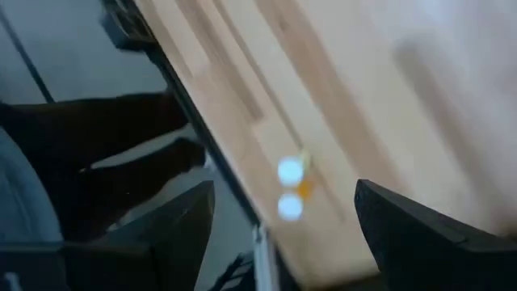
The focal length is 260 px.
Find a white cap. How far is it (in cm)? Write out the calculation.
Position in the image: (289, 201)
Endpoints: (278, 206), (302, 206)
Span in pixels = 302 − 278 = 24 px
Real span ≈ 2.5 cm
Depth = focal length × real span / span in pixels = 260 × 2.5 / 24 = 27.1 cm
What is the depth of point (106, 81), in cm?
156.5
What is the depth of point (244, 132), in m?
0.343
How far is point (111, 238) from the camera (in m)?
0.061
